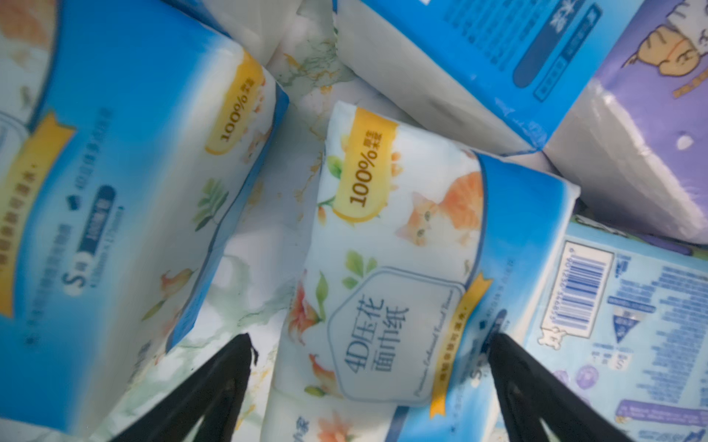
- Can you tell how far point (478, 297) is from the camera in cm?
- 8.3 cm
- Distance of point (590, 120) relative to point (612, 393) in cm?
- 12.0 cm
- If I'm looking through this camera, how far away is point (590, 120) in cm?
- 11.3 cm
- How far does the camera sit from point (312, 67) in cm?
- 13.2 cm
